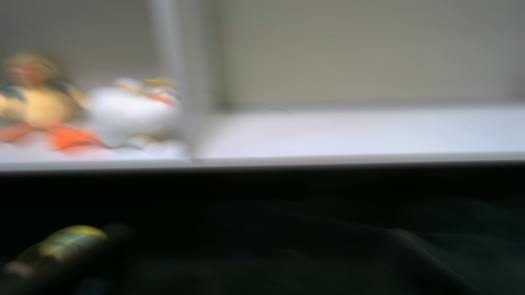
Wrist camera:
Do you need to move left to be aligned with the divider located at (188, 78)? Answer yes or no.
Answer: yes
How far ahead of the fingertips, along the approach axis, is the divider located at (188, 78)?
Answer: Looks like 9.4 inches.
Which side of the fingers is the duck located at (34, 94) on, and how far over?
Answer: 13.0 inches to the left.
